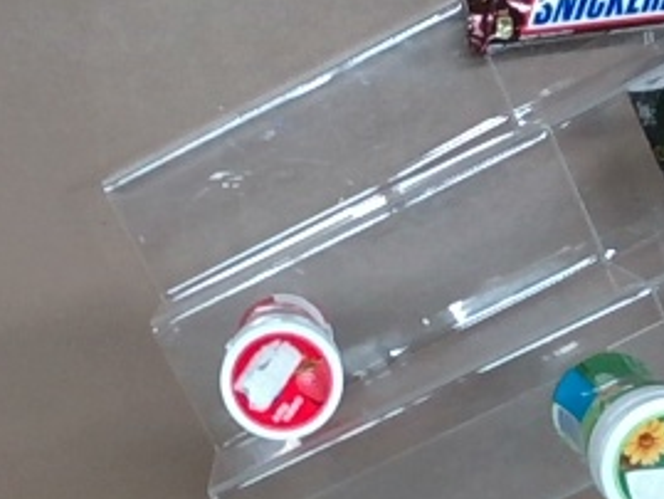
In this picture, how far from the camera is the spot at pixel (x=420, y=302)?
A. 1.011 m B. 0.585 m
B.
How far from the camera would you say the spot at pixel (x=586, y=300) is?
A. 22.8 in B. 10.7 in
A.
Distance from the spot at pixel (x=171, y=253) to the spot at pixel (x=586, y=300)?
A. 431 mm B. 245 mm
B.
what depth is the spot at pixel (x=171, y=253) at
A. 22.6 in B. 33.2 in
A.
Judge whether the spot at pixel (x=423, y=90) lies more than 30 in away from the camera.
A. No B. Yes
A.
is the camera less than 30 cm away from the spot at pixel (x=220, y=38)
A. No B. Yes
A.
